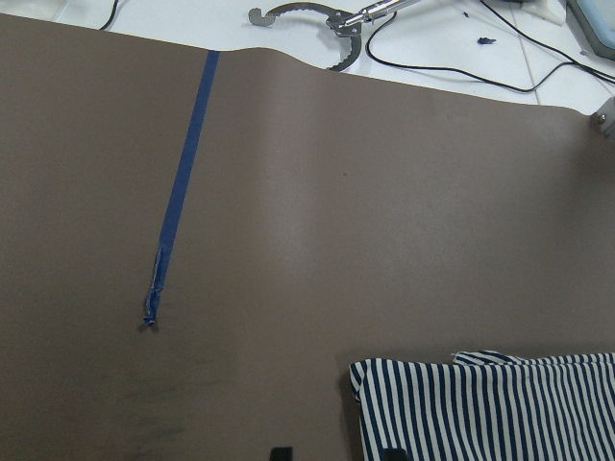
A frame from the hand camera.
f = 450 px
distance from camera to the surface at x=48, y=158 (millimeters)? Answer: The depth is 316 mm.
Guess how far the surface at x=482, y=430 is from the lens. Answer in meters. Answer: It's about 0.272 m away.
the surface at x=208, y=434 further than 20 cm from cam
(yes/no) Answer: Yes.
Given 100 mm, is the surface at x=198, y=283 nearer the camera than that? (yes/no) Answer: No.
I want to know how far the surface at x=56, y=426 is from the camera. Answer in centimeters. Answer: I'd estimate 23.6 cm.
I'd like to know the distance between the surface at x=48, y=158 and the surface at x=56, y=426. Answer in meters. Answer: Just about 0.182 m.
